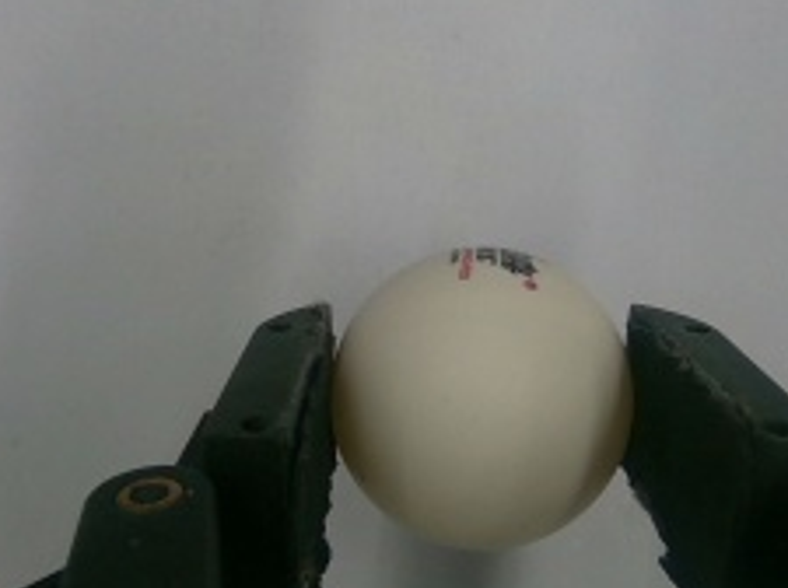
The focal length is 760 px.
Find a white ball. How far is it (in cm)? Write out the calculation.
Location: (481, 372)
Endpoints: (481, 250), (481, 547)
Span in pixels = 547 − 250 = 297 px
Actual span ≈ 3.2 cm
Depth = focal length × actual span / span in pixels = 760 × 3.2 / 297 = 8.2 cm
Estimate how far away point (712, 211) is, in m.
0.142
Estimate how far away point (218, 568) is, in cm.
5.8
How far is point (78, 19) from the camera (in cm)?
15.3
